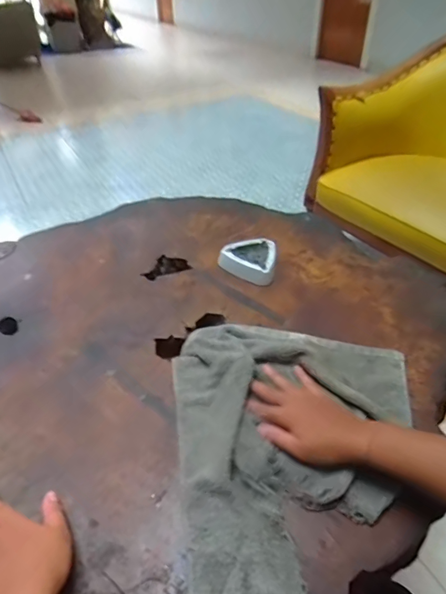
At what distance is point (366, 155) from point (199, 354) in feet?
5.464

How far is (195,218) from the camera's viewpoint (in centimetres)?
98.1

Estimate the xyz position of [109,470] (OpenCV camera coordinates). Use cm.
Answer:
(-14.3, 21.8, 51.6)

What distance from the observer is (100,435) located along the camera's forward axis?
550mm

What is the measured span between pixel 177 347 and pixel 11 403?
254mm

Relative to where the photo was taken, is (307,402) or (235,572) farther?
(307,402)

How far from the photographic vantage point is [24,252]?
2.810 ft

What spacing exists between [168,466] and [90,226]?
0.613 m

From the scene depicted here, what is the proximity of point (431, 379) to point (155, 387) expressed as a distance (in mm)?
425

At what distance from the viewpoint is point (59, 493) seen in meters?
0.488

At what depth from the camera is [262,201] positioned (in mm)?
2370

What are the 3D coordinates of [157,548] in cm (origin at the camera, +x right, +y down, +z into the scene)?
(-7.1, 27.4, 44.5)

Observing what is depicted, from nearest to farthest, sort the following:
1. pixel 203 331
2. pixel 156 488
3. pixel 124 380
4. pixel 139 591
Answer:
pixel 139 591, pixel 156 488, pixel 124 380, pixel 203 331

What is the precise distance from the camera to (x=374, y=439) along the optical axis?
19.09 inches

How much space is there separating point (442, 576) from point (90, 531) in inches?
29.36

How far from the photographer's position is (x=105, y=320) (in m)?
0.716

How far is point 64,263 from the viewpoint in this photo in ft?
2.721

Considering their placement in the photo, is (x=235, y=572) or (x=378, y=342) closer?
(x=235, y=572)

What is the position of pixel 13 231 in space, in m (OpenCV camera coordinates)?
(-0.982, -0.309, 1.917)

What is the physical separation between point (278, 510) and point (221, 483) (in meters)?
0.072

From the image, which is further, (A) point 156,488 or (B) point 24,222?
(B) point 24,222

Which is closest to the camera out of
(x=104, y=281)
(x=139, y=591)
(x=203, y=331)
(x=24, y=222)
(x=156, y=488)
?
(x=139, y=591)

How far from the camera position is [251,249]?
2.818 ft
